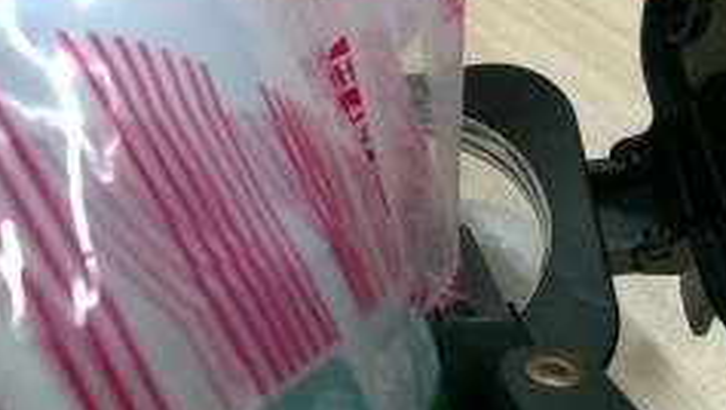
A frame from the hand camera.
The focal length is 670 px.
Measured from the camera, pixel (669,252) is 12.1 cm away.
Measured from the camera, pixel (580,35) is 24.9 cm away.
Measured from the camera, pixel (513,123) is 13.7 cm away.
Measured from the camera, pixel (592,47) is 24.6 cm away.
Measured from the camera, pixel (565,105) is 13.7 cm away.
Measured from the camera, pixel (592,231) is 12.3 cm away.
